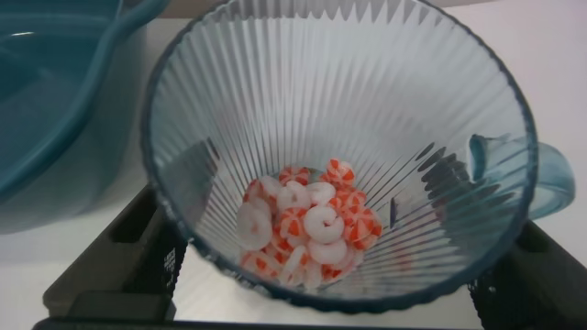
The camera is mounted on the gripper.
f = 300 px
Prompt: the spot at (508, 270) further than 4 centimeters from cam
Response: Yes

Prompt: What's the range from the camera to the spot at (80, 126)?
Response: 9.2 centimeters

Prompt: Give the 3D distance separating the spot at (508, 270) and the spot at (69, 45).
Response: 27.4 centimeters

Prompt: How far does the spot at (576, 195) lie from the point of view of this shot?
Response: 18.5 centimeters

